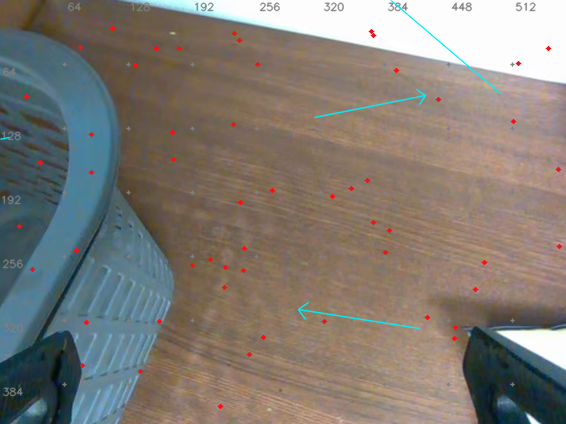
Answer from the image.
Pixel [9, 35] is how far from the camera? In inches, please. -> 6.6 inches
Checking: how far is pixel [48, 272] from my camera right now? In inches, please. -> 5.4 inches
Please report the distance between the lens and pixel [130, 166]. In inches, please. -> 18.5 inches
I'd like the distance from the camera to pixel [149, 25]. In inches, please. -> 21.5 inches
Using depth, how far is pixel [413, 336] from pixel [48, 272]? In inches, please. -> 13.7 inches
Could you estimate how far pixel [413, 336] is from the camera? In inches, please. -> 15.5 inches
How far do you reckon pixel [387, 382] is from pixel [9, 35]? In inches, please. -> 15.3 inches
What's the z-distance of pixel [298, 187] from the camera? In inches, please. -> 17.8 inches
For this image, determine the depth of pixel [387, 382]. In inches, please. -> 14.9 inches
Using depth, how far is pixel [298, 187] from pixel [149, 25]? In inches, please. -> 12.8 inches
